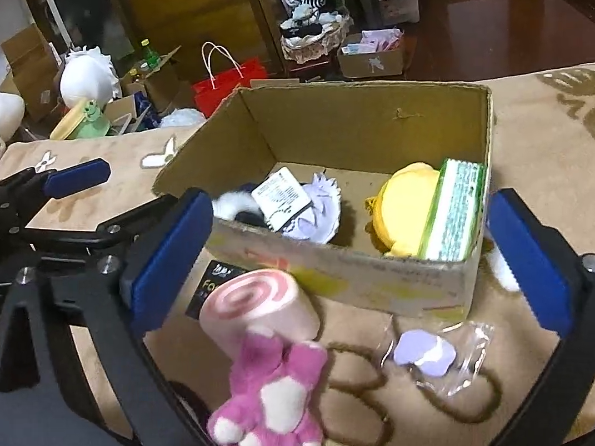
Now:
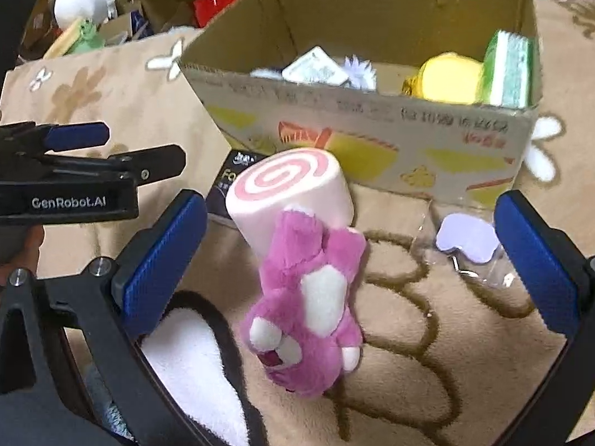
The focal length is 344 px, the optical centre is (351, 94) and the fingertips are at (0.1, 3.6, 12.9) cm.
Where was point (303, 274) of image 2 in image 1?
[263, 384]
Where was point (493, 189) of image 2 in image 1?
[446, 311]
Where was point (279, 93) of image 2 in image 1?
[235, 231]
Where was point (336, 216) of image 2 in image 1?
[298, 332]
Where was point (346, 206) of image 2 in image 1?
[310, 322]
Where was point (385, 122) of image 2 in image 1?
[328, 263]
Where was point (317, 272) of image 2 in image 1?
[277, 383]
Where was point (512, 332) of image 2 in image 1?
[465, 436]
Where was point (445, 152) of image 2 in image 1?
[390, 285]
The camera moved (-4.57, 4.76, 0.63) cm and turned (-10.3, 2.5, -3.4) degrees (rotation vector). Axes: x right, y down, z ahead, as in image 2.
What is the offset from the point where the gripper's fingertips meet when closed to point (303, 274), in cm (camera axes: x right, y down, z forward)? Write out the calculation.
Match in image 1: (263, 384)
Lens distortion: too large to triangulate
Depth ≈ 17.1 cm
Right of the camera ≈ -2.7 cm
Down from the camera ≈ 10.0 cm
Offset = (right, down, depth) - fingertips = (-2.7, 10.0, 17.1) - (0.1, 3.6, 12.9) = (-2.8, 6.4, 4.2) cm
Would the fingertips close on that exact spot? no
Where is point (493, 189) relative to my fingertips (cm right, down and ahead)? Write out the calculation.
Match in image 1: (446, 311)
Lens distortion: significant, but it mostly cancels in the depth
Without the rotation = (446, 311) rotated by (10.3, -2.5, 3.4) degrees = (412, 235)
Shift in x = 412 - 493 = -81 px
Pixels from centre = 412 - 351 = 61 px
Depth = (focal length * move right - pixels from centre * move ahead) / shift = (344 * (-4.57) - 61 * 0.63) / (-81) = (-1572.08 - 38.43) / (-81) = -1610.51 / (-81) = 19.9 cm
Right of the camera ≈ 9.0 cm
Down from the camera ≈ 6.0 cm
Offset = (right, down, depth) - fingertips = (9.0, 6.0, 19.9) - (0.1, 3.6, 12.9) = (8.9, 2.4, 7.0) cm
Would the fingertips close on that exact spot? no
